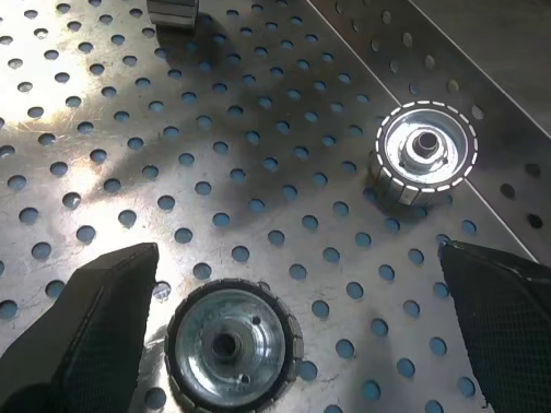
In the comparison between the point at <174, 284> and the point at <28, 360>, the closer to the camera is the point at <28, 360>.
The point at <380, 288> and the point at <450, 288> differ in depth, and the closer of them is the point at <450, 288>.
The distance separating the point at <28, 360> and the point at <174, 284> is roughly 9.0 centimeters.
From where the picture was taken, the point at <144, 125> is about 18.2 centimeters away.
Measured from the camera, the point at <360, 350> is 14.8 centimeters away.
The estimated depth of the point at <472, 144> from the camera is 17.6 centimeters.
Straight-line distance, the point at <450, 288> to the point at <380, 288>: 6.4 centimeters.
